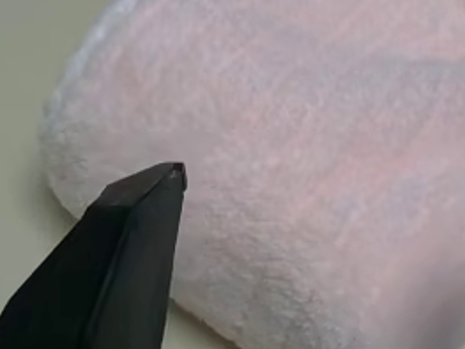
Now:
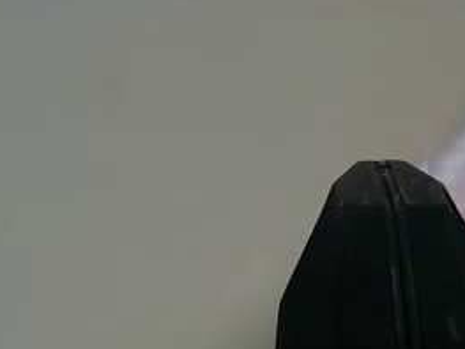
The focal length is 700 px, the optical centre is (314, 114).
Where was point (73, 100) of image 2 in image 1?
out of view
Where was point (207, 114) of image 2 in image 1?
out of view
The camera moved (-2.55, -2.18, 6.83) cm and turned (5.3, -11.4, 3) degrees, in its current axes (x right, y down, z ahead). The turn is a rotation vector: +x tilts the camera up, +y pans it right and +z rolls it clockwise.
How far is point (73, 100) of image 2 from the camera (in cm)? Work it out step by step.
Match in image 1: out of view, so can't triangulate
Estimated depth ≈ 26.8 cm
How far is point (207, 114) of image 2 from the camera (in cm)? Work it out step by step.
Match in image 1: out of view, so can't triangulate
Estimated depth ≈ 26.0 cm
